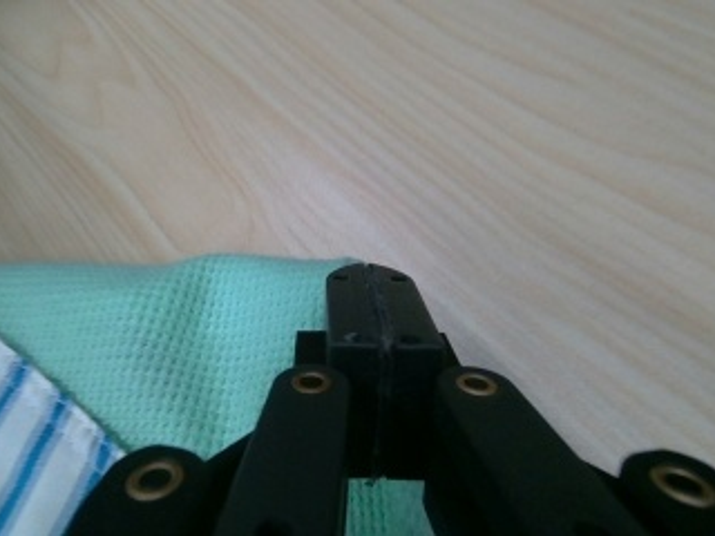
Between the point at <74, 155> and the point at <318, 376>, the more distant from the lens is the point at <74, 155>.
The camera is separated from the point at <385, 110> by 0.178 metres.
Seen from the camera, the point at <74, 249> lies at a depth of 0.154 metres.
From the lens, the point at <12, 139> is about 0.178 metres away.
